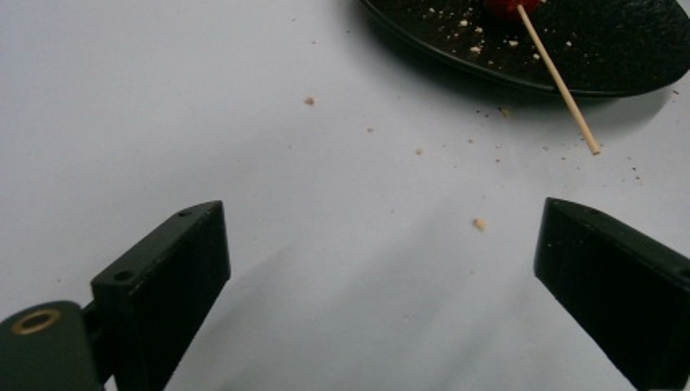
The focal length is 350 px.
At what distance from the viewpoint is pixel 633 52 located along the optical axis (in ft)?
0.637

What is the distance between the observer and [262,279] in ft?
0.386

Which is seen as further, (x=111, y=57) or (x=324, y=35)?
(x=324, y=35)

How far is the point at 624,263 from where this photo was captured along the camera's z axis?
67 millimetres

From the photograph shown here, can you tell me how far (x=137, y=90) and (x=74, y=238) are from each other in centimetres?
7.5

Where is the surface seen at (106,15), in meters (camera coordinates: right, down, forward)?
(-0.129, -0.097, 0.188)

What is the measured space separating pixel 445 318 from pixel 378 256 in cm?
3.0

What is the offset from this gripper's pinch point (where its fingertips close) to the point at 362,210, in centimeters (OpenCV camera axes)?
(-0.3, -0.2, 2.3)

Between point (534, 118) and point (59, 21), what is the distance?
0.249 m

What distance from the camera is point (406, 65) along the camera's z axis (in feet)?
0.625

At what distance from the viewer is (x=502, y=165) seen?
0.516 feet

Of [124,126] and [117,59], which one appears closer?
[124,126]

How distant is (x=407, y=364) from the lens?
108 mm

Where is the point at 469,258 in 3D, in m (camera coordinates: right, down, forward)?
(0.046, 0.023, 0.130)

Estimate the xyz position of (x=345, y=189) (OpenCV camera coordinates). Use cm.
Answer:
(0.0, -0.2, 14.1)

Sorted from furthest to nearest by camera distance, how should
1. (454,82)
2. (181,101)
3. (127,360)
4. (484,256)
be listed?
(454,82), (181,101), (484,256), (127,360)

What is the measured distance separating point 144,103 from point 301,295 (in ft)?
0.370

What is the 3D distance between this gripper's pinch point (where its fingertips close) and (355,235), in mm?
20

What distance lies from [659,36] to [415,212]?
19.2 centimetres

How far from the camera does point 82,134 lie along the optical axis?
144 mm

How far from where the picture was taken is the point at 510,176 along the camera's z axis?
0.154 metres

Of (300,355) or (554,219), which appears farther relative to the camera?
(300,355)

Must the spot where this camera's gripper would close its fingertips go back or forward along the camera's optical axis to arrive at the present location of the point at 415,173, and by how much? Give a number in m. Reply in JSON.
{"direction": "forward", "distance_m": 0.036}

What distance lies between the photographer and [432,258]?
129 millimetres

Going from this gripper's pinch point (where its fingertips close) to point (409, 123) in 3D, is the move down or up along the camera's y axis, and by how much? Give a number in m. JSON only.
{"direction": "up", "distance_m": 0.042}

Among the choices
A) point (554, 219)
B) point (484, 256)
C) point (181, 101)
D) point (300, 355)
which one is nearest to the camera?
point (554, 219)

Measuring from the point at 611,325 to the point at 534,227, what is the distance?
74mm
